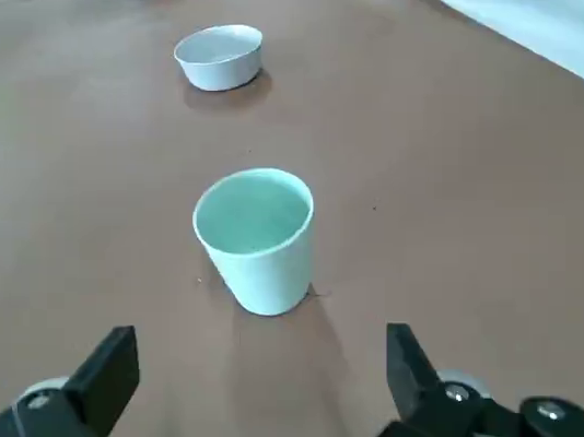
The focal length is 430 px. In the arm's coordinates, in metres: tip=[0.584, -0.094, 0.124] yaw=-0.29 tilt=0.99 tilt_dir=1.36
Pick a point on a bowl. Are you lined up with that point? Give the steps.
Bowl: pixel (215, 67)
Spot straight below the gripper: below the picture
Error right in the picture ≈ -0.091 m
Error up in the picture ≈ 0.400 m
Picture right, in the arm's axes = (cos(yaw), sin(yaw)) = (cos(-0.29), sin(-0.29)) = (0.958, -0.286)
Picture up, in the arm's axes = (-sin(yaw), cos(yaw)) = (0.286, 0.958)
Move = error right × picture right + error up × picture up = -0.091 × (0.958, -0.286) + 0.400 × (0.286, 0.958) = (0.027, 0.409) m
Goal = tip + move = (0.584, -0.094) + (0.027, 0.409) = (0.611, 0.315) m
Length of the move = √(0.027² + 0.409²) = 0.410 m
Lined up (within 0.02 m)? 0.410 ≥ 0.02, so no
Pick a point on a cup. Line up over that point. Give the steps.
Cup: pixel (252, 217)
Spot straight below the gripper: below the picture
Error right in the picture ≈ -0.029 m
Error up in the picture ≈ 0.138 m
Picture right, in the arm's axes = (cos(yaw), sin(yaw)) = (cos(-0.29), sin(-0.29)) = (0.958, -0.286)
Picture up, in the arm's axes = (-sin(yaw), cos(yaw)) = (0.286, 0.958)
Move = error right × picture right + error up × picture up = -0.029 × (0.958, -0.286) + 0.138 × (0.286, 0.958) = (0.012, 0.140) m
Goal = tip + move = (0.584, -0.094) + (0.012, 0.140) = (0.596, 0.046) m
Length of the move = √(0.012² + 0.140²) = 0.141 m
Lined up already (within 0.02 m)? 0.141 ≥ 0.02, so no
